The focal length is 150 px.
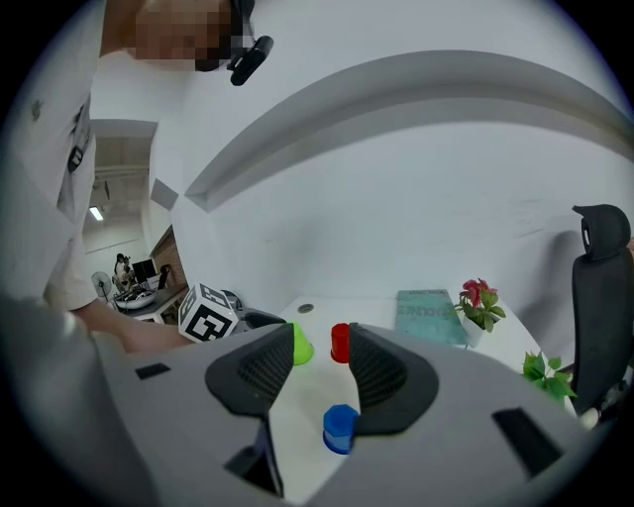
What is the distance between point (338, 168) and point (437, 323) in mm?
551

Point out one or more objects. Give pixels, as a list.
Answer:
- blue cup (341,428)

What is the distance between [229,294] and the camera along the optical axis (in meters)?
0.897

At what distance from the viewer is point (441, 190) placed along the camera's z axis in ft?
1.188

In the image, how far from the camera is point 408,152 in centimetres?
37.2

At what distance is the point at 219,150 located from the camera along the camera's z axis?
19.61 inches

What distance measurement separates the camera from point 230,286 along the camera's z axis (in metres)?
1.007

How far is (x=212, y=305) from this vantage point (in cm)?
17.1

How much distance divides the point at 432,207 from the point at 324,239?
386 millimetres

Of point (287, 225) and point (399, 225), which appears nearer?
point (399, 225)

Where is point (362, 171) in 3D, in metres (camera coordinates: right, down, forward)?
(0.135, -0.265, 0.451)

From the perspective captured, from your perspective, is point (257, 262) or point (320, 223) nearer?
point (320, 223)

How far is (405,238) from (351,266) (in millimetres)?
218

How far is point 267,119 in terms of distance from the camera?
402 millimetres

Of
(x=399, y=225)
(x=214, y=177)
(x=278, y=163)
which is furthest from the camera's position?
(x=214, y=177)

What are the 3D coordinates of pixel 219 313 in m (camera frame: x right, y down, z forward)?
(-0.140, 0.085, 0.175)

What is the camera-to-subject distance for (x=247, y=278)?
872mm

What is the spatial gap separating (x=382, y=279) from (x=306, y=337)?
32.5 centimetres
